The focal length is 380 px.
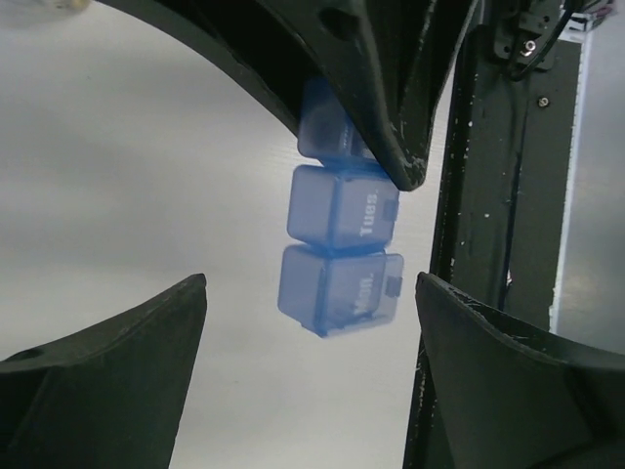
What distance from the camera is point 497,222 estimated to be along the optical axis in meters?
0.38

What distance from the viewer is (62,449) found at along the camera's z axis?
6.9 centimetres

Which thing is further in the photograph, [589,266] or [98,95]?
[589,266]

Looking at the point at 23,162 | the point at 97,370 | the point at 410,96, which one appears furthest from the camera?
the point at 23,162

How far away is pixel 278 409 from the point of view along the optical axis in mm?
338

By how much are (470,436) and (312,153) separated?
3.69 inches

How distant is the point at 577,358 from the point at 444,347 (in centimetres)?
4.8

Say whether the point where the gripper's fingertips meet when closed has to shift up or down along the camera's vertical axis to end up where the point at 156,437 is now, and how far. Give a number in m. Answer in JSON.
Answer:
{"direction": "down", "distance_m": 0.038}

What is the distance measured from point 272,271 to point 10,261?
0.666 ft

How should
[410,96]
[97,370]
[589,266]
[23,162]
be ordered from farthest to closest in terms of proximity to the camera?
[589,266]
[23,162]
[410,96]
[97,370]

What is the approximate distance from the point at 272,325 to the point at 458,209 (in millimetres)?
209

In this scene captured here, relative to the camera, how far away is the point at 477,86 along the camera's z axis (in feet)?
1.22

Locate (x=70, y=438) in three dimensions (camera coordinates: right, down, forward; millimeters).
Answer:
(-45, 37, 70)

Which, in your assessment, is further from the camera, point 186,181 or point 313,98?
point 186,181

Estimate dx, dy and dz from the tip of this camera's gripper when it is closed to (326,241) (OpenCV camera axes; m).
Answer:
(0.005, -0.016, -0.025)

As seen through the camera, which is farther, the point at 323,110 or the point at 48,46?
the point at 48,46

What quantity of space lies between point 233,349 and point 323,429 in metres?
0.11

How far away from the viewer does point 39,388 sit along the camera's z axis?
6.2 centimetres

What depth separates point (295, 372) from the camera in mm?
341

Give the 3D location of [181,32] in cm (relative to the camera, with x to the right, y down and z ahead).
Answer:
(-3.7, -5.6, 10.4)

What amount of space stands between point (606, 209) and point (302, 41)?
17.68 inches

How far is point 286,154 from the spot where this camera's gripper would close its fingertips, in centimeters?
20.7

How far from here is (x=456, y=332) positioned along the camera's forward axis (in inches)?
4.10

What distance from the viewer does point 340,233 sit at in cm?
12.3

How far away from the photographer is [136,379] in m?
0.09

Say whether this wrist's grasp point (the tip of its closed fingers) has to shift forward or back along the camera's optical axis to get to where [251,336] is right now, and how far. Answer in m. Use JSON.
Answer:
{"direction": "forward", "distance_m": 0.182}

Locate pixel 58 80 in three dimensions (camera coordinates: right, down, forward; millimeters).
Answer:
(-201, -122, 295)
